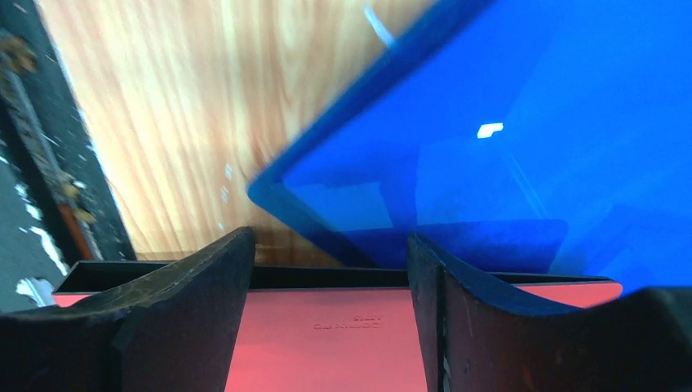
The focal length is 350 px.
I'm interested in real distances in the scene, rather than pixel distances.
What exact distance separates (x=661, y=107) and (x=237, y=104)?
0.497 ft

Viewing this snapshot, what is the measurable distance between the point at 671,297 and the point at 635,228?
0.529ft

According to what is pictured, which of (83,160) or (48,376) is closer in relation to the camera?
(48,376)

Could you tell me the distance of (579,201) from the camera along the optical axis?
14.8 centimetres

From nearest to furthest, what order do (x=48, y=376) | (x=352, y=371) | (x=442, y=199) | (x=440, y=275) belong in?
(x=48, y=376)
(x=440, y=275)
(x=442, y=199)
(x=352, y=371)

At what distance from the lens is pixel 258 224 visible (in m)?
0.15

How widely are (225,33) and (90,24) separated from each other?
4.0cm

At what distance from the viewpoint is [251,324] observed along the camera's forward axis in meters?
0.15

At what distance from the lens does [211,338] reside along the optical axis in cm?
10.3

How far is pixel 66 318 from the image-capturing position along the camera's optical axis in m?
0.05

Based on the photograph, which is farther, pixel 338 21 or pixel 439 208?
pixel 439 208

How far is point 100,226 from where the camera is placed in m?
0.15

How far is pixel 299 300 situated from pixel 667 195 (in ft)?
0.54

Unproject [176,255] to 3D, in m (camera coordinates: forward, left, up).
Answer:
(0.154, 0.073, -0.027)

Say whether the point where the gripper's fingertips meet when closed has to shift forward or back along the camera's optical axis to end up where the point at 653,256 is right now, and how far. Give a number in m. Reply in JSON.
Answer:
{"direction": "forward", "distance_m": 0.020}

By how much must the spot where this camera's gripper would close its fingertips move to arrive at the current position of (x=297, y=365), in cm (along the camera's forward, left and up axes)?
(0.9, 1.5, -6.0)

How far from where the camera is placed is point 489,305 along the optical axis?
0.216 ft

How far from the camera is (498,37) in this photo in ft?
0.35

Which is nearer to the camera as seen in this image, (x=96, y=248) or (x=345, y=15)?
(x=345, y=15)

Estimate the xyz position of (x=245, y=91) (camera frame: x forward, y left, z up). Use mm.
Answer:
(119, 33, 35)

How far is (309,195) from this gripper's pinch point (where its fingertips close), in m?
0.02

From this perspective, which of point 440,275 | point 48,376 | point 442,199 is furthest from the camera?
point 442,199

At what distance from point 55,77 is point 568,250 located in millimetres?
221

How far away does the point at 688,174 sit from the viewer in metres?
0.14

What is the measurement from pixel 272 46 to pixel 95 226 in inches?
4.47

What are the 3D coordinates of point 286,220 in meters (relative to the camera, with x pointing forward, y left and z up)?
(0.143, 0.023, -0.011)

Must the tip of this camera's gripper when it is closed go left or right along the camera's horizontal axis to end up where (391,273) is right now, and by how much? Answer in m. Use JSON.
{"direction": "right", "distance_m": 0.027}
